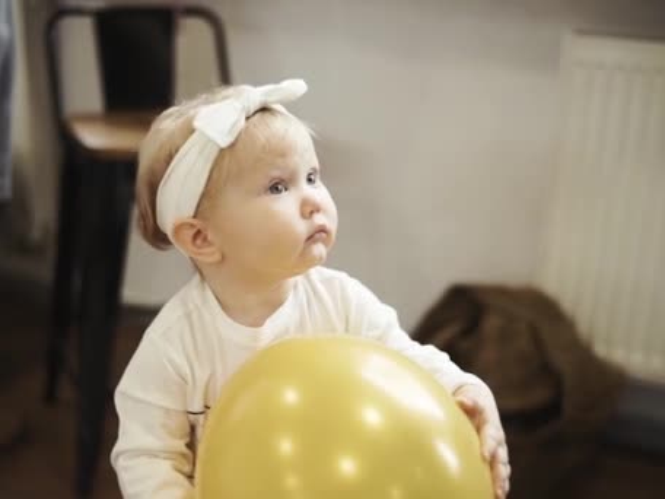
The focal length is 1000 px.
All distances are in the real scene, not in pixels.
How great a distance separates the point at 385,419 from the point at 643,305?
1.15 m

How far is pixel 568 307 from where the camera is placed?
183 centimetres

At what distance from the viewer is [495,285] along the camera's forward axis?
1.89 m

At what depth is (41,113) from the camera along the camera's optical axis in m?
2.27

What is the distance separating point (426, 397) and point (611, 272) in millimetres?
1079

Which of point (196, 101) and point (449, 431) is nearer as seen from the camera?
point (449, 431)

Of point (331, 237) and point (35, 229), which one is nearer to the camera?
point (331, 237)

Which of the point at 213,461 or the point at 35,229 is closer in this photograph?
the point at 213,461

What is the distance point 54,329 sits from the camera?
6.41 ft

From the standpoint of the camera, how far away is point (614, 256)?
5.78ft

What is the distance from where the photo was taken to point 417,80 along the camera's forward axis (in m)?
1.87

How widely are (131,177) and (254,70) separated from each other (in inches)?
18.1

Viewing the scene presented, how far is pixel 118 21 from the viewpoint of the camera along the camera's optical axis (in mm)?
1824

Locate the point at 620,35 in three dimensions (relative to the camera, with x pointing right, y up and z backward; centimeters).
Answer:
(49, 36, -169)

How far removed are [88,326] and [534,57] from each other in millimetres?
902

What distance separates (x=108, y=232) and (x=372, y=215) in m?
0.58

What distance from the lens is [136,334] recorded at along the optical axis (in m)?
2.21

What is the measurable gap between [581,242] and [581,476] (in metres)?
0.42

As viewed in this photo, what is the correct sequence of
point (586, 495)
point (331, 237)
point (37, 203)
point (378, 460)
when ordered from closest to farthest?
point (378, 460) < point (331, 237) < point (586, 495) < point (37, 203)

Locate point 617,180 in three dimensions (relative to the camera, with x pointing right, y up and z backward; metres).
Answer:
(0.49, 0.12, -1.72)

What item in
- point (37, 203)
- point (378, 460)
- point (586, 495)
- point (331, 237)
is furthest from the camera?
point (37, 203)

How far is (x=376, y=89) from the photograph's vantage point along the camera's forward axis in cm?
191

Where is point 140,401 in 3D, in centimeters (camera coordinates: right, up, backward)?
(-17, -13, -88)
